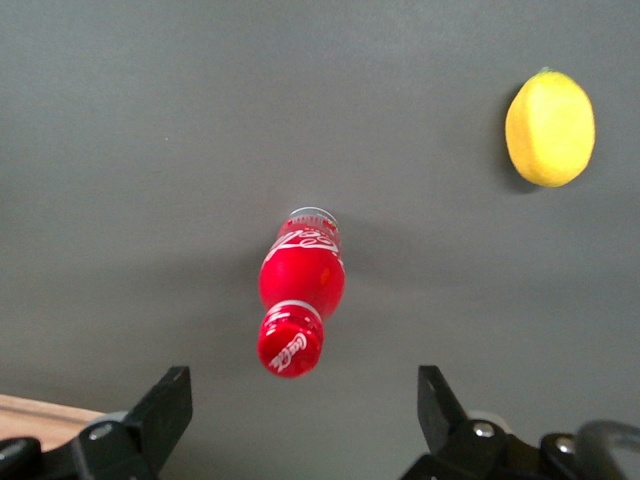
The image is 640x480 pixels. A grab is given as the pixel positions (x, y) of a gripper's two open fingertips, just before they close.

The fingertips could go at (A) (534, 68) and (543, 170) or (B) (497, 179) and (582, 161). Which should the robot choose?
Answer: B

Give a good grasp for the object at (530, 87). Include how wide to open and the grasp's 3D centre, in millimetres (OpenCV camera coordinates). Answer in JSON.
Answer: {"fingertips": [[513, 185], [564, 71]], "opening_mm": 90, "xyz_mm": [166, -86, 298]}

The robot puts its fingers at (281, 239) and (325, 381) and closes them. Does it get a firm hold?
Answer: Yes

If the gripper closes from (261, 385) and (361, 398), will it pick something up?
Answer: No

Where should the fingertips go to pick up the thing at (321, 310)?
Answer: [[241, 295], [349, 307]]

